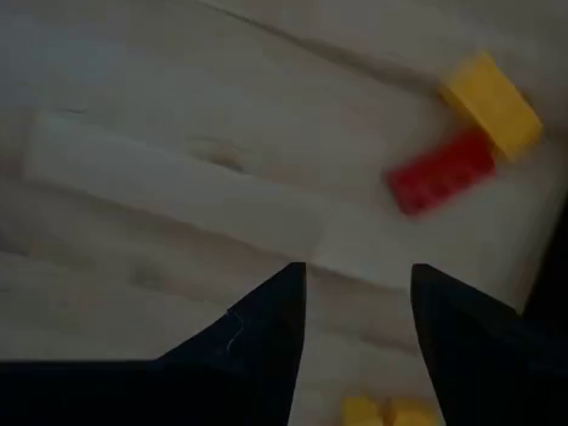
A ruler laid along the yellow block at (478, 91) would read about 67 millimetres.
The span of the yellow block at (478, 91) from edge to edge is 33 millimetres.
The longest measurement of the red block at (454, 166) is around 67 millimetres.
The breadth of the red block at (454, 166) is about 30 millimetres.
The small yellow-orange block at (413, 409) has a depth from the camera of 284 millimetres.
